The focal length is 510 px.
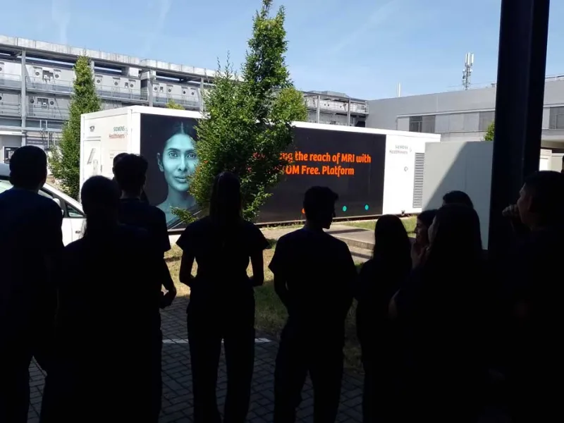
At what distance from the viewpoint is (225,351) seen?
10.8 ft

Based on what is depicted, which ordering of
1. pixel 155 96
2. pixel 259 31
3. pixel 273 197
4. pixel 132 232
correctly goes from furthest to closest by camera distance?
pixel 155 96, pixel 273 197, pixel 259 31, pixel 132 232

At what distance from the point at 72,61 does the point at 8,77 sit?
7.94m

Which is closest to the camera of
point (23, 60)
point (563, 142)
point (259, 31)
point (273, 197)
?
point (259, 31)

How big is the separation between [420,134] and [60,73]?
43.9 metres

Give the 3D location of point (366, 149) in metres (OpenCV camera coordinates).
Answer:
(2.54, -1.88, 15.44)

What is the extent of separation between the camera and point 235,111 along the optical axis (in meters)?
9.63

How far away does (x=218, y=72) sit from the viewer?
10102mm

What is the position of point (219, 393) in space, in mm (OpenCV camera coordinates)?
(-541, 1579, 4441)

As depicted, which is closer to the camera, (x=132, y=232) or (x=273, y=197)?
(x=132, y=232)

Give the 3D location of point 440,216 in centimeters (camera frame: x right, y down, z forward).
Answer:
(74, 2, 239)

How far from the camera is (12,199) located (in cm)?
298

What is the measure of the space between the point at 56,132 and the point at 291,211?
3658 centimetres

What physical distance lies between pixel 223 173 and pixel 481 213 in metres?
5.94

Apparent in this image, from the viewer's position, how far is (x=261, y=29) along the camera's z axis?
31.8ft

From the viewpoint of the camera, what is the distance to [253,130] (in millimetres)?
9797

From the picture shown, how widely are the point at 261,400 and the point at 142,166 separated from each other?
2.27 m

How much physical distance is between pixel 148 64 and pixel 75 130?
4251 centimetres

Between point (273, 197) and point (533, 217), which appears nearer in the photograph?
point (533, 217)

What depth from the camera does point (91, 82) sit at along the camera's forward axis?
1994 centimetres

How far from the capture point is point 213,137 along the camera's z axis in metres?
9.68

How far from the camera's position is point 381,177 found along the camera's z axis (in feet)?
52.3

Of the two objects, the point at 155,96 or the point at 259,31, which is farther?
the point at 155,96
